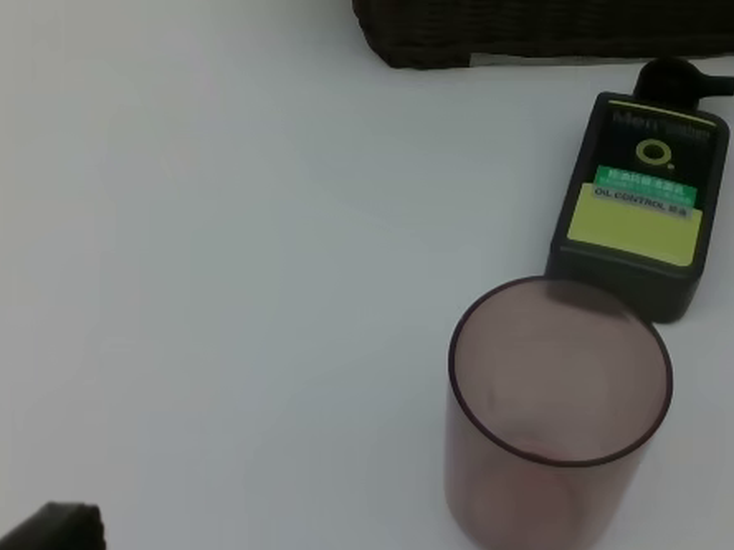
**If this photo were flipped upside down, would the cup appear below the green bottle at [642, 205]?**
no

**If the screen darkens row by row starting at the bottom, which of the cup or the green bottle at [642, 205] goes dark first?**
the cup

